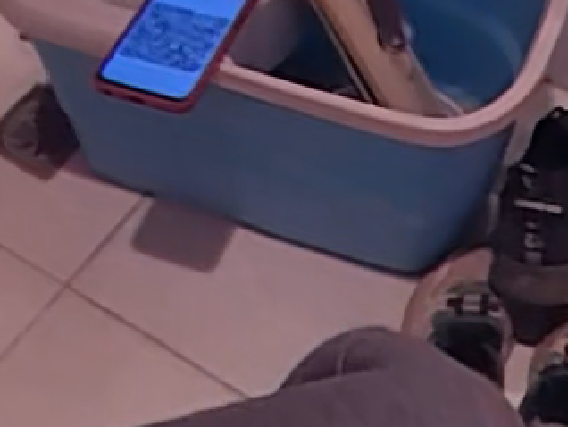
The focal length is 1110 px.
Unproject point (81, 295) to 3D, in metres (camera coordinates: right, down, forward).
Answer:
(-0.188, 0.076, 1.046)

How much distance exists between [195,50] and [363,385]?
1.455 ft

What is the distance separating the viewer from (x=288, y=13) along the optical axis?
0.96m

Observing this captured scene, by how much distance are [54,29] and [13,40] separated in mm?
396

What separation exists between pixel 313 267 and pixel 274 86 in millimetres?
259

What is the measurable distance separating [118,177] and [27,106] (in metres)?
0.15

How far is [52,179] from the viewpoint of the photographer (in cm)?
111.3

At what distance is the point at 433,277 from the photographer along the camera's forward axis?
0.99 meters

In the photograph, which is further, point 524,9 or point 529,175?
point 524,9

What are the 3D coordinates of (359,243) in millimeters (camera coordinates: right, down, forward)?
(69, 27, 999)

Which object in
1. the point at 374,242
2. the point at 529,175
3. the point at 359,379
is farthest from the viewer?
the point at 374,242

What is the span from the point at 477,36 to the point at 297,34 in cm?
20.0

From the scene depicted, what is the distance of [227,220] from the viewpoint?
107.6cm

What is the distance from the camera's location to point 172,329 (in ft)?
3.36

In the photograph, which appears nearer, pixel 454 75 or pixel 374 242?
pixel 374 242

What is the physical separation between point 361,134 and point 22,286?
402 mm

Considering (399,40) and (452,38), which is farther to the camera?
(452,38)

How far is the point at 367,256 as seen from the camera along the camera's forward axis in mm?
1013

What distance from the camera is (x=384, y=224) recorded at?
3.098 ft

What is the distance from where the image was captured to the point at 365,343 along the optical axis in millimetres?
458

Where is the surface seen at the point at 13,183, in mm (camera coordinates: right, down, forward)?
(-269, -30, 1116)

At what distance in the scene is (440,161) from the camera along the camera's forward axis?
0.84 meters

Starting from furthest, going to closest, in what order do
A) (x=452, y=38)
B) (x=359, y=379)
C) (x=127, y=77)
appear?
(x=452, y=38)
(x=127, y=77)
(x=359, y=379)
